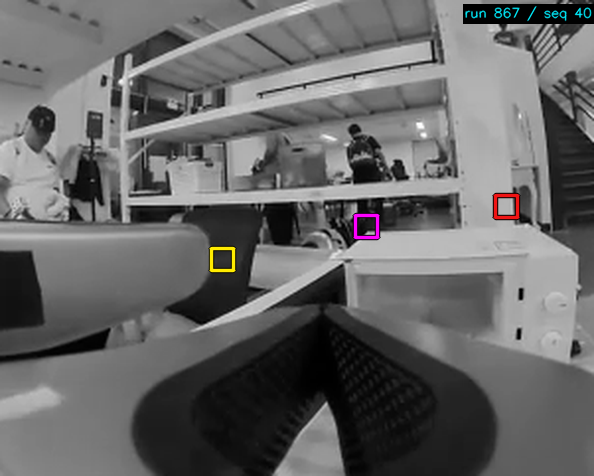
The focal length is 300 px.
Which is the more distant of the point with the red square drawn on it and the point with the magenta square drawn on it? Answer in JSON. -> {"result": "point with the magenta square drawn on it"}
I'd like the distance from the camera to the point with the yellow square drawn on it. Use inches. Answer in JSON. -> {"result_in": 45.2}
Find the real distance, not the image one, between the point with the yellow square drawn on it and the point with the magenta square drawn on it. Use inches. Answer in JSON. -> {"result_in": 71.8}
